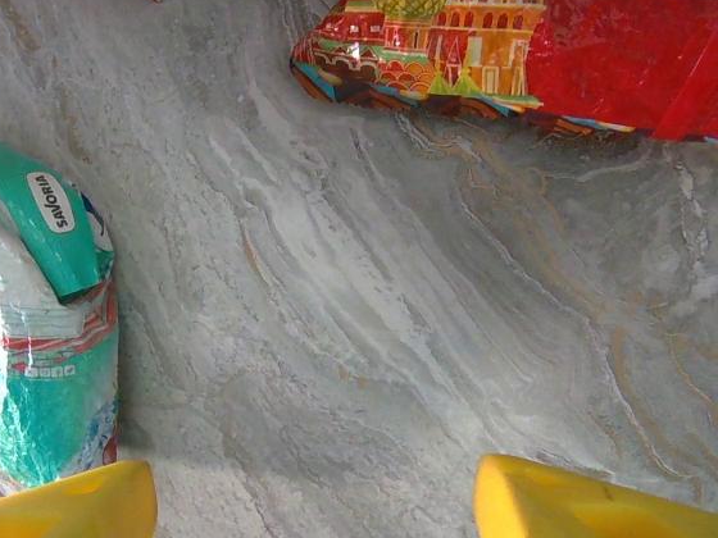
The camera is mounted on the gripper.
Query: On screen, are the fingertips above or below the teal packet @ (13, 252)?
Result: below
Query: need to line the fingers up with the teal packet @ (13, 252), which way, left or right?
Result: left
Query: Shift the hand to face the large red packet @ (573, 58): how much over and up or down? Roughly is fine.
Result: 0.06 m right, 0.07 m up
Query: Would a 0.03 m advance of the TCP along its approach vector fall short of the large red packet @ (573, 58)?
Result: yes
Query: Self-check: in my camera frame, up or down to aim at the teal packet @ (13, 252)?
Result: up
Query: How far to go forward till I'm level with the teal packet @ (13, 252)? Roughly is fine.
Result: 0.08 m
